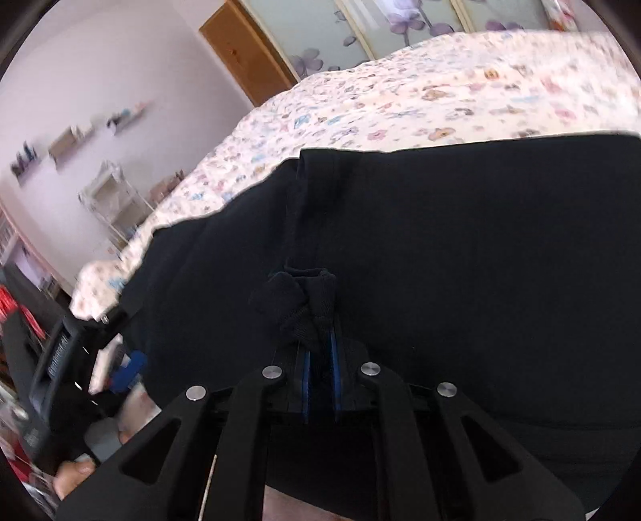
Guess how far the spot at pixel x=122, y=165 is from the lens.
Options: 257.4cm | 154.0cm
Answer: 154.0cm
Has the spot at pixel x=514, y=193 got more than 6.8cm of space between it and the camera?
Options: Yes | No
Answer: Yes
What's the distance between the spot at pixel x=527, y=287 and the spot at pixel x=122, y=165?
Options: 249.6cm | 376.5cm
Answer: 249.6cm
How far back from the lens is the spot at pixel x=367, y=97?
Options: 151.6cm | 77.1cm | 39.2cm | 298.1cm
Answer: 39.2cm
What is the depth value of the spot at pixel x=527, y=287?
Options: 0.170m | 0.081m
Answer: 0.081m
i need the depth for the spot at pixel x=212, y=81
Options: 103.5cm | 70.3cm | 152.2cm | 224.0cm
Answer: 224.0cm
